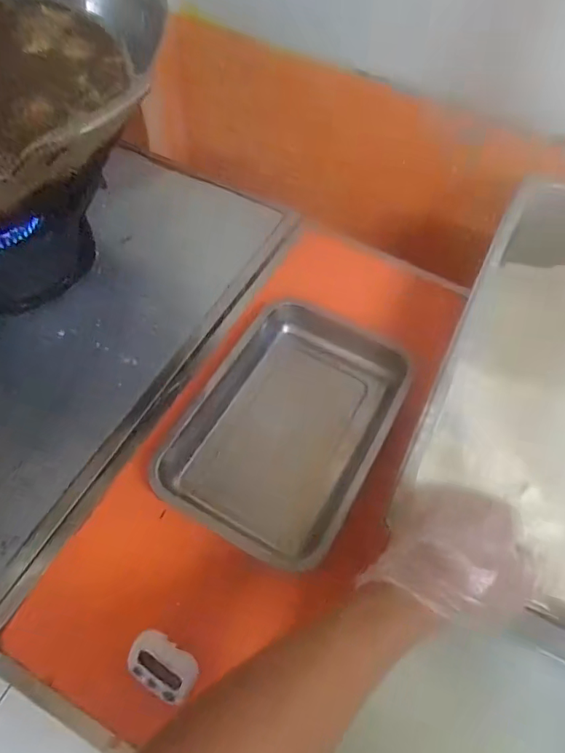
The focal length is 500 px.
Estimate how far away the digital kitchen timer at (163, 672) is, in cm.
46.9
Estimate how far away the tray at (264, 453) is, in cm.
60.3
